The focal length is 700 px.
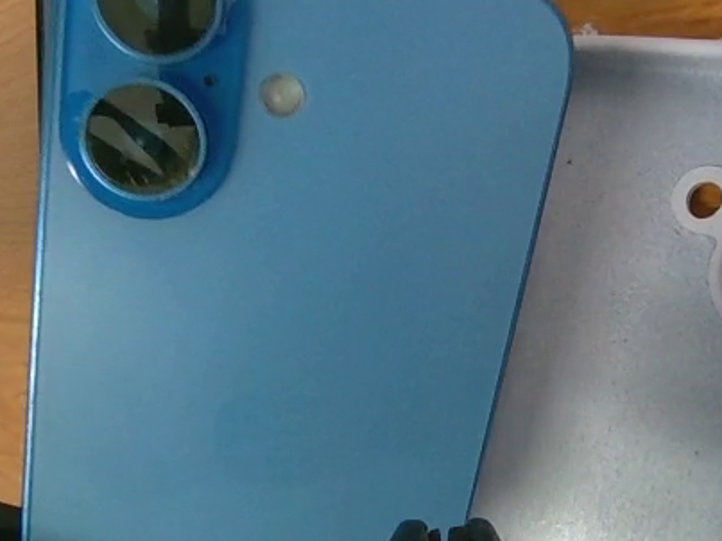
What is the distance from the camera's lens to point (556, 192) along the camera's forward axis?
0.140 m

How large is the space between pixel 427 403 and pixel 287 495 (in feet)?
0.090

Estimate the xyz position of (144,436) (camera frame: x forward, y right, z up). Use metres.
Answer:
(0.111, -0.033, -0.026)

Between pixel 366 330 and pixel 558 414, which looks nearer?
pixel 366 330

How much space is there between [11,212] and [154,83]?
0.287m

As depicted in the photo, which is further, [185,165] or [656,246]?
[656,246]

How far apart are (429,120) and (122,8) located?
4.2cm

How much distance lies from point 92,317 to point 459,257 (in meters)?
0.054

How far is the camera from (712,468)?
11.5cm

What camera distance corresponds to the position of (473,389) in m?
0.109

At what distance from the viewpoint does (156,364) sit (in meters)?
0.108

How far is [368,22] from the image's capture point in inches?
3.80

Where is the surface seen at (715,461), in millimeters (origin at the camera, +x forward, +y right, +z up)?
(114, 62, -33)

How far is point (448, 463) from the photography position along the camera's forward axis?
11.1 centimetres

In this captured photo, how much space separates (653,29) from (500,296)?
0.208ft

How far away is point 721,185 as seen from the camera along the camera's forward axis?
0.382 ft

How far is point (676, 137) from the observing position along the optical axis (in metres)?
0.123

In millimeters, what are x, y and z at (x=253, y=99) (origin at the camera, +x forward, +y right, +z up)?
(99, -14, 23)

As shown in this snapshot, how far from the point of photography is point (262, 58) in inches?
3.82

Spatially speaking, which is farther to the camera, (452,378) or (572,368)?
(572,368)

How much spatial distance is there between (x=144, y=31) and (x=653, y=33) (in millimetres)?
90
